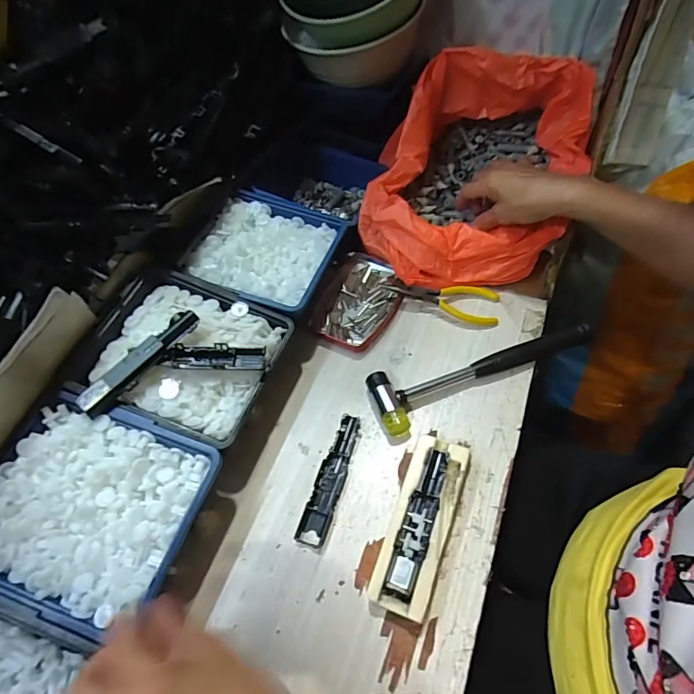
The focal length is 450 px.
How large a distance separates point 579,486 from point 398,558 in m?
0.277

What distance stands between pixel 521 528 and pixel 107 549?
1.381ft

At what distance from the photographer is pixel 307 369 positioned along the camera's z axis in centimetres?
46.7

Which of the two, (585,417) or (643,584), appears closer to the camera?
(643,584)

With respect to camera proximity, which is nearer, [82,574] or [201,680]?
[201,680]

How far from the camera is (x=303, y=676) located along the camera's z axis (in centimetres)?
32.2

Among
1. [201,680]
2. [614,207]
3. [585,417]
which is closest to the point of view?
[201,680]

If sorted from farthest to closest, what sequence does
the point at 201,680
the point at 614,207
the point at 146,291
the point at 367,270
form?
the point at 367,270, the point at 146,291, the point at 614,207, the point at 201,680

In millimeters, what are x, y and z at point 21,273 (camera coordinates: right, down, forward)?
(-277, -62, 381)

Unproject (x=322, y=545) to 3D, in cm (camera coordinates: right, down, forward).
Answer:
(-2.0, 16.4, 37.1)

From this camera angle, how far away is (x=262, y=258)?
49.0 centimetres

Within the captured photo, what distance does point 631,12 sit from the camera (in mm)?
430

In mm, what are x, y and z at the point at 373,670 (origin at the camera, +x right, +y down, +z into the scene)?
(19, 232, 322)

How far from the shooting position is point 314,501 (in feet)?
1.271

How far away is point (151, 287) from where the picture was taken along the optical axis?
1.447ft

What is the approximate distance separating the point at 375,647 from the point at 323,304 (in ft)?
1.055

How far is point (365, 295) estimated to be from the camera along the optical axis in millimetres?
511

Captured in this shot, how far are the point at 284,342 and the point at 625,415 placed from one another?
0.664 m

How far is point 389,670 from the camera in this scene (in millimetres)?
321

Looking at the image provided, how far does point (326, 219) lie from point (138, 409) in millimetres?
284

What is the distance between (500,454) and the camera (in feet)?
1.313

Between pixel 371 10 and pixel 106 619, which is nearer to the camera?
pixel 106 619

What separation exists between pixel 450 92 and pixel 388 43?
0.286 ft
